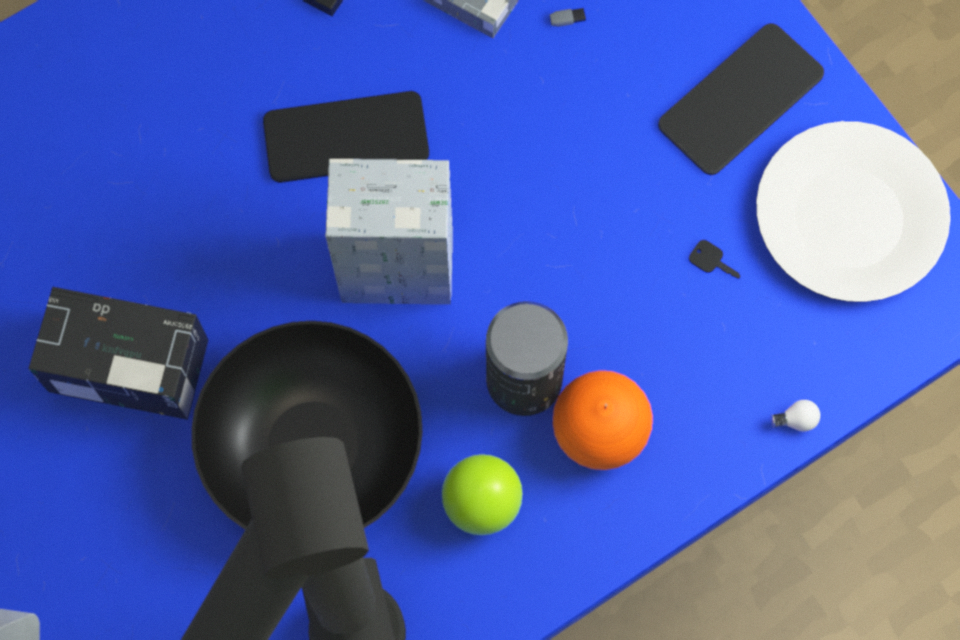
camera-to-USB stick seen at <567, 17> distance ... 1.66 meters
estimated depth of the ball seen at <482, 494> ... 1.46 meters
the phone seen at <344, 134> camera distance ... 1.62 meters
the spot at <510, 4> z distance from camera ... 1.65 meters
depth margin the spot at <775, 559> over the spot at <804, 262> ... 0.62 meters
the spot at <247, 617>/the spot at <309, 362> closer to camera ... the spot at <247, 617>
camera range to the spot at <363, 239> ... 1.43 meters
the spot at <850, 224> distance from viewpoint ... 1.60 meters
